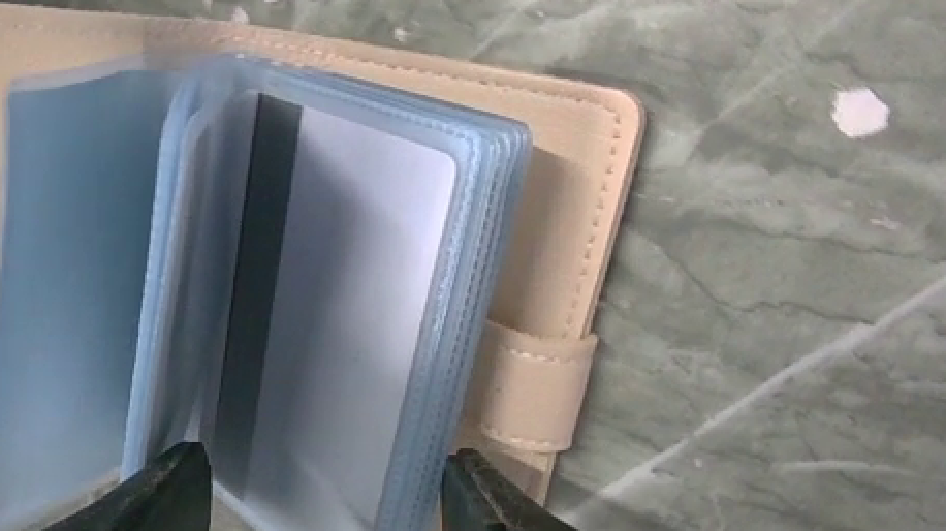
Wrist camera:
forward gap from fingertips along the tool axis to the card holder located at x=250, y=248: 0.029 m
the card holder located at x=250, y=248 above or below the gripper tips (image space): above
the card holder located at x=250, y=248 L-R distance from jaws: left: 0.016 m
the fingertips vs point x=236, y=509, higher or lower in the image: higher
